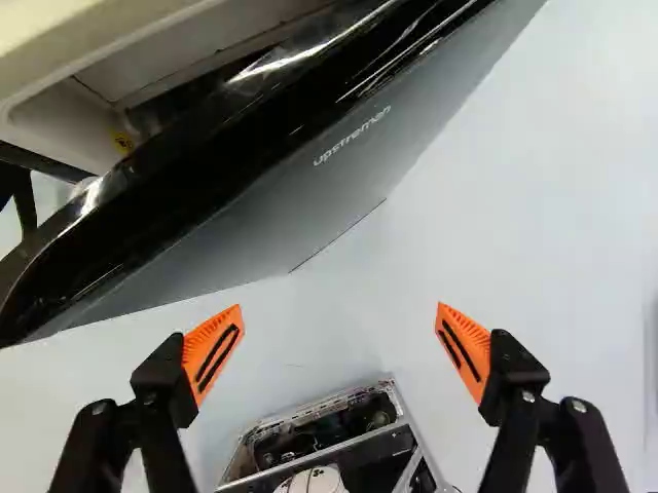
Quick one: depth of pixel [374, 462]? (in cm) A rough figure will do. Approximately 57 cm.
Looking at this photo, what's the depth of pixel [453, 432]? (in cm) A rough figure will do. Pixel [453, 432] sits about 92 cm away.
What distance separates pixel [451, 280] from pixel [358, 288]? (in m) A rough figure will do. That's roughly 0.35 m.
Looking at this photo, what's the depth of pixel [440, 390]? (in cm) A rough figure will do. That's 92 cm.
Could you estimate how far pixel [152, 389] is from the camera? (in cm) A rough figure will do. Maybe 10 cm.
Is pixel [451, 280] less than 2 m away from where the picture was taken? yes
